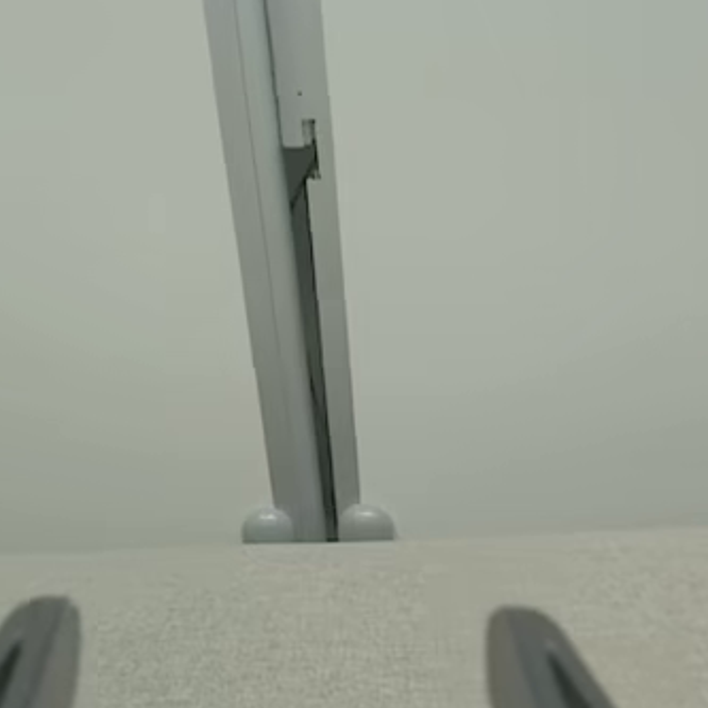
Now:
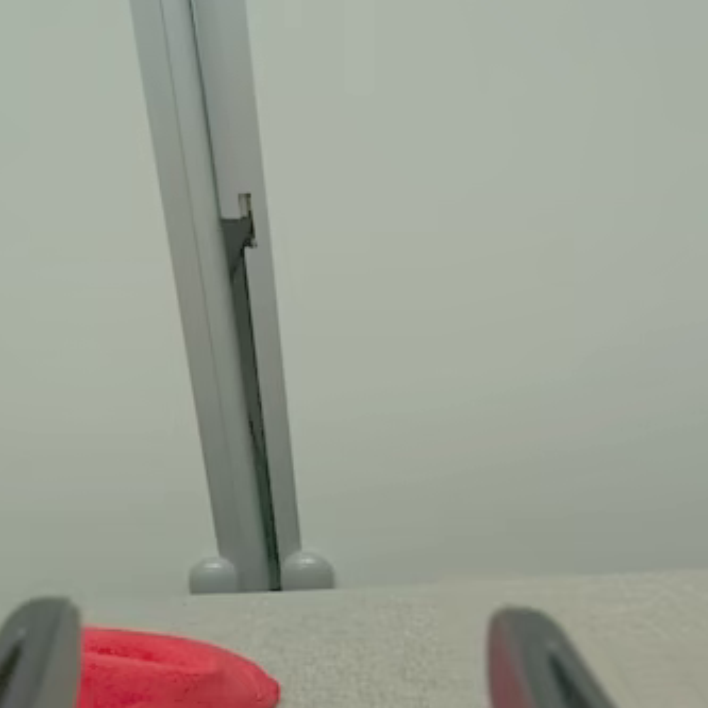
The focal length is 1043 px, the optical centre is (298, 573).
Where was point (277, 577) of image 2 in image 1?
[335, 528]
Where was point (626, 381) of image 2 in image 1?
out of view
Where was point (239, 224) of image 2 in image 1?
[301, 153]
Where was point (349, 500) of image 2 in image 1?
[411, 451]
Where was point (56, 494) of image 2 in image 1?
[105, 441]
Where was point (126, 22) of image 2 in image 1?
out of view
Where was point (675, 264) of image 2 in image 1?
out of view
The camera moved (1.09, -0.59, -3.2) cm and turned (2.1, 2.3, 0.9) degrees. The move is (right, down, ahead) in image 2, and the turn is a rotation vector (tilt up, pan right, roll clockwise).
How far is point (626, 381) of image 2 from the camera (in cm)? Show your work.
Same point in image 1: out of view, so can't triangulate
Depth by eye ≈ 69.0 cm
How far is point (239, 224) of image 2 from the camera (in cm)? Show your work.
Same point in image 1: (301, 153)
Lens distortion: small
With the camera's turn undone = (301, 153) rotated by (-2.1, -2.3, -0.9) degrees = (253, 197)
Parallax in y = 197 - 224 = -27 px
Pixels from centre = 197 - 573 = -376 px
Depth = (focal length * move down - pixels from centre * move ahead) / parallax = (1043 * (-0.59) - (-376) * (-3.2)) / (-27) = (-615.37 - 1203.2) / (-27) = -1818.57 / (-27) = 67.4 cm
